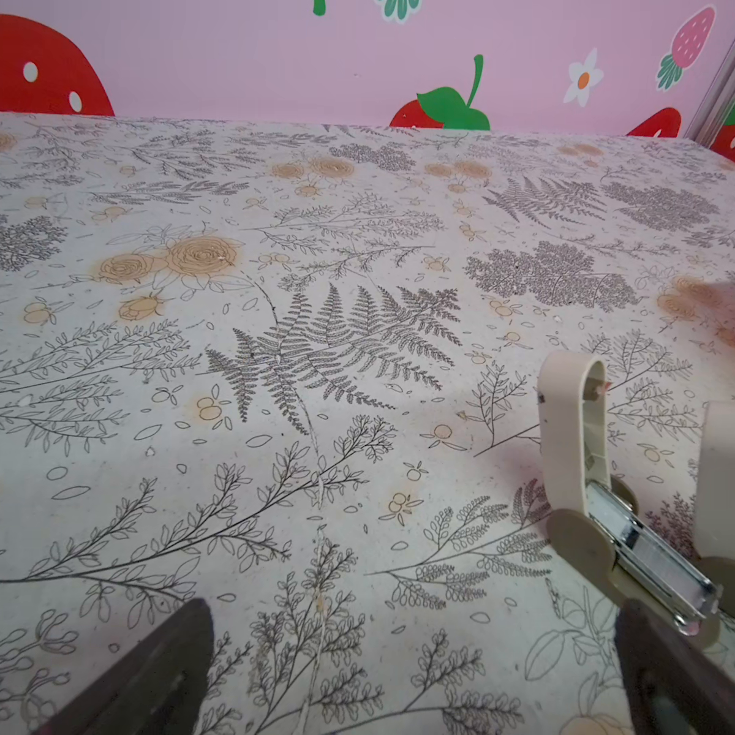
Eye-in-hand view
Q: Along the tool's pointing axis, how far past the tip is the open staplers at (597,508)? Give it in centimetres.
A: 5.9 cm.
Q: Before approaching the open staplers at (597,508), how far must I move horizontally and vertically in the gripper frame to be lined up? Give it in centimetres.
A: Move 7.0 cm right and 2.3 cm down.
